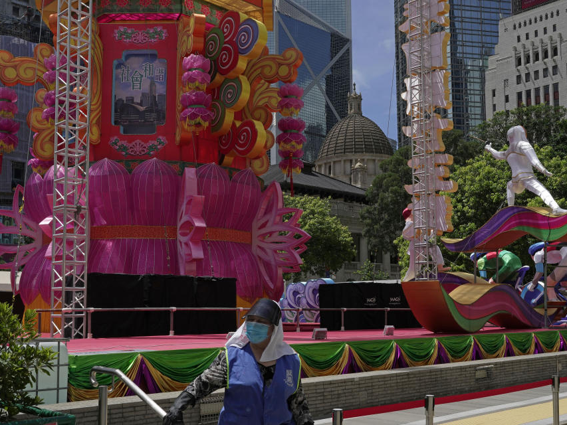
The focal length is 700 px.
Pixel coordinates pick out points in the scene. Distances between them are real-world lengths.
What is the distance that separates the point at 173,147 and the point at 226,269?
5.39m

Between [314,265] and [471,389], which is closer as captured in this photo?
[471,389]

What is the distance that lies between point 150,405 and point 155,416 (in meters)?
4.76

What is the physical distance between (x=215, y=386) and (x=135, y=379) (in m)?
6.32

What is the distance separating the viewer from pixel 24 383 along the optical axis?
643cm

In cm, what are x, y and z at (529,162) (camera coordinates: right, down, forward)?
(938, -191, 2653)

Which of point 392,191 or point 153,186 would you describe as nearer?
point 153,186

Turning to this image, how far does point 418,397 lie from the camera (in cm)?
1478

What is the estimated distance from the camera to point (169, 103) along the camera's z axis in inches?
1101

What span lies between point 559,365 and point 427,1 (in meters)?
15.8

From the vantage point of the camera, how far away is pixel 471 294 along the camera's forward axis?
76.8 feet

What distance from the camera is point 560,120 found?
60.0m

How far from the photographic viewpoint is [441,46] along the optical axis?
25516 mm

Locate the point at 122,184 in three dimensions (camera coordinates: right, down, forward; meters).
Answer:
(-6.08, -1.07, 26.51)

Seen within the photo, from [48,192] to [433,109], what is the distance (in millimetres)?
14876

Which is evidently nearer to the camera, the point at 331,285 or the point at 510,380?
the point at 510,380

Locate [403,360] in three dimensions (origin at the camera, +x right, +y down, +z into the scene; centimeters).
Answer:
(268, 330, 1550)

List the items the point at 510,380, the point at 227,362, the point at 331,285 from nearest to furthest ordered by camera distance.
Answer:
the point at 227,362 → the point at 510,380 → the point at 331,285

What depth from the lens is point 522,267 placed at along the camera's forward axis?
3596 cm

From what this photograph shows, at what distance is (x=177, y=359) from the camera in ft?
39.0

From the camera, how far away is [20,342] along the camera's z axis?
22.2ft

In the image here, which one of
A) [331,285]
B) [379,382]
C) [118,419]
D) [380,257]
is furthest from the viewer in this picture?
[380,257]

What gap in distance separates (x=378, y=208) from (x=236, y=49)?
37048 mm
